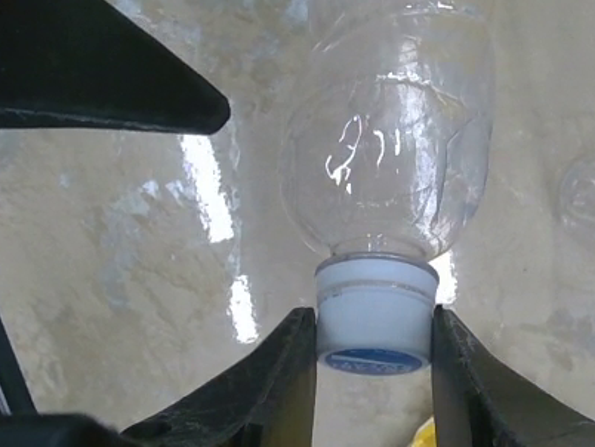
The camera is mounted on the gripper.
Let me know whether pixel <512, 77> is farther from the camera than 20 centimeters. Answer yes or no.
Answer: yes
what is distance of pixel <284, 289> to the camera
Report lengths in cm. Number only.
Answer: 39.4
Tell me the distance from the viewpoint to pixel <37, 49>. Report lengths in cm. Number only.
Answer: 17.6
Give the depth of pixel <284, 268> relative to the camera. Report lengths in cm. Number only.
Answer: 39.0
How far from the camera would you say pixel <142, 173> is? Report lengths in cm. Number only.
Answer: 38.5
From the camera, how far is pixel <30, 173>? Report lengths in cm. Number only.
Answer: 39.2
